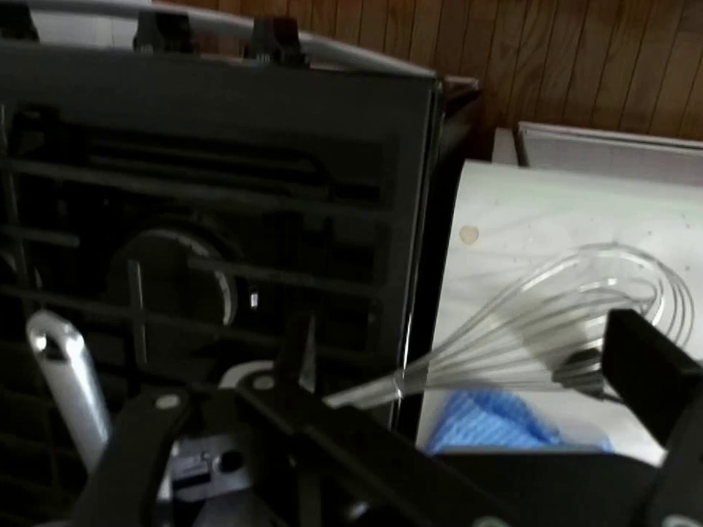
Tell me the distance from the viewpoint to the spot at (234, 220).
39.9 cm
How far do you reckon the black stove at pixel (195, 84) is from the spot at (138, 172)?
9.6 cm
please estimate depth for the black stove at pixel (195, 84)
32.6 cm
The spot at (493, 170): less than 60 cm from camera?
yes
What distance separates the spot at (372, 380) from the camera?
35.8 cm
